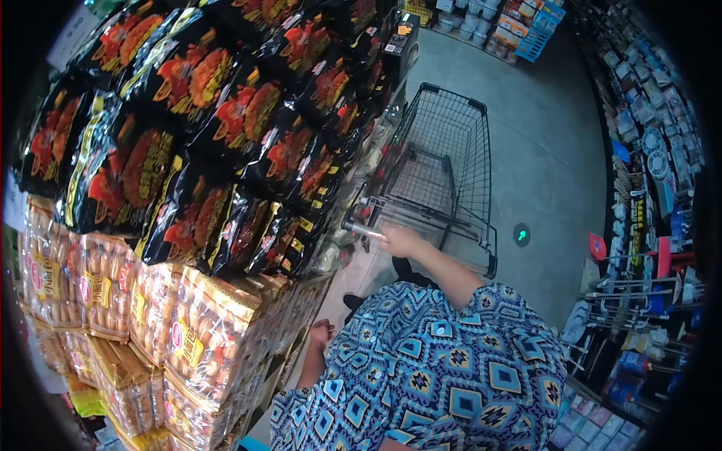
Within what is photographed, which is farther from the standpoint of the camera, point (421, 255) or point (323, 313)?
point (323, 313)

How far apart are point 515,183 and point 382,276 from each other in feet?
4.03

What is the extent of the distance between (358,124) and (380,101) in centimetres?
13.7

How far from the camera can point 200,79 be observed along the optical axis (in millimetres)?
243

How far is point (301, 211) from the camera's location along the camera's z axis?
0.64 metres

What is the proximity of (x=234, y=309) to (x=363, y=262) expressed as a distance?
1109 millimetres

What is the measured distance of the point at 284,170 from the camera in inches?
19.01

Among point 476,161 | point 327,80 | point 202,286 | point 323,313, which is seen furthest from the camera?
point 323,313

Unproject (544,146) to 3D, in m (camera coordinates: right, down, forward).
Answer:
(1.626, -0.688, 1.439)

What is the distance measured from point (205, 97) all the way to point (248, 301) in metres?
0.38

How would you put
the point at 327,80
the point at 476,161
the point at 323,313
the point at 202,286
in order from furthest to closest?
1. the point at 323,313
2. the point at 476,161
3. the point at 327,80
4. the point at 202,286

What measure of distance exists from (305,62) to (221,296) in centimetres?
50.4

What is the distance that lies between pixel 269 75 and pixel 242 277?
1.510 ft

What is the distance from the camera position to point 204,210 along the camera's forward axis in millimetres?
331

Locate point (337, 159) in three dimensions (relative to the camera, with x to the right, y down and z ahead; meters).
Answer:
(-0.063, -0.197, 0.674)

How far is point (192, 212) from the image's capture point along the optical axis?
30.3 centimetres

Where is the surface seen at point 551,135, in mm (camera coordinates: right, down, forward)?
(1800, -831, 1461)

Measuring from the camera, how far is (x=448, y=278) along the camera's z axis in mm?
480

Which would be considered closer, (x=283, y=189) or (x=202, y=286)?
(x=202, y=286)

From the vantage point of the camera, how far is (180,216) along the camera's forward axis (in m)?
0.28

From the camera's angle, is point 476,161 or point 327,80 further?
point 476,161

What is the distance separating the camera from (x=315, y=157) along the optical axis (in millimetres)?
566

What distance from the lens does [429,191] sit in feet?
3.62
